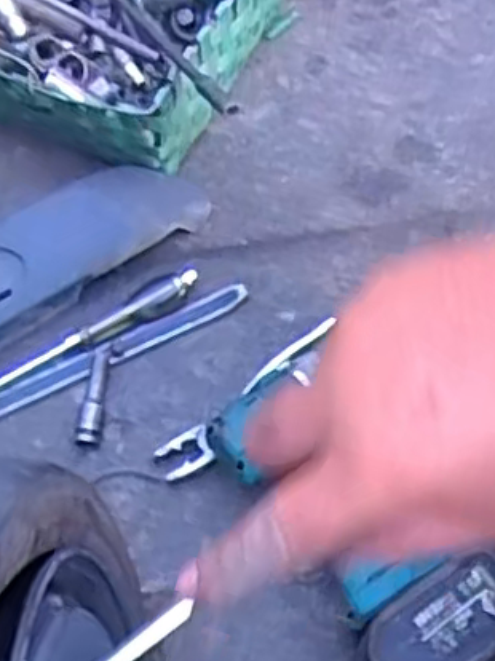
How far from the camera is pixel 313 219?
0.868m

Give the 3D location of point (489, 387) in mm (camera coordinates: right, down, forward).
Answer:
(71, 17, 273)

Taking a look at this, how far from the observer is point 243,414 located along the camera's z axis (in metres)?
0.699

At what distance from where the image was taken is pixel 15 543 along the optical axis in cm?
42.4

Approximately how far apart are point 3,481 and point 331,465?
20.2 centimetres

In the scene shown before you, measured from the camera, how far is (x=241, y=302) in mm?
821

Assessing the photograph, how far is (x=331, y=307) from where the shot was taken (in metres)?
0.823

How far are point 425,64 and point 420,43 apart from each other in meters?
0.025

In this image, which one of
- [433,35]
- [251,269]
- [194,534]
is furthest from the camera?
[433,35]

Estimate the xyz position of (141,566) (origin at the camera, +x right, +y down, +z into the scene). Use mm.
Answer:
(-81, 181, 707)

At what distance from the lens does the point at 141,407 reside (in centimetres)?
77.6

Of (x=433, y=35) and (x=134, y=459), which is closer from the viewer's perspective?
(x=134, y=459)

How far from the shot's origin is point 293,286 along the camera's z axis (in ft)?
2.730

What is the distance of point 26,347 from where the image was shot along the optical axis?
2.636 feet

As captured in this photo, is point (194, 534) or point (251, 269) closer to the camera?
point (194, 534)

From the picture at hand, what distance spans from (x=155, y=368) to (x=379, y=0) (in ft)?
1.563

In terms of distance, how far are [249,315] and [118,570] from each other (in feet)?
1.014

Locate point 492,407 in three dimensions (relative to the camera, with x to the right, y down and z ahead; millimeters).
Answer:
(72, 23, 274)

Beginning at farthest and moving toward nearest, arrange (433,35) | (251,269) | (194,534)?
(433,35) > (251,269) > (194,534)

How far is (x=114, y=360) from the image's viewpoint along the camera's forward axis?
79.0 cm

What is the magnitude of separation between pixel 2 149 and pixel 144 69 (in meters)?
0.156

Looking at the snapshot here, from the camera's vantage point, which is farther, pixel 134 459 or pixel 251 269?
pixel 251 269

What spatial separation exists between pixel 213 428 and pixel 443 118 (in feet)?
1.381
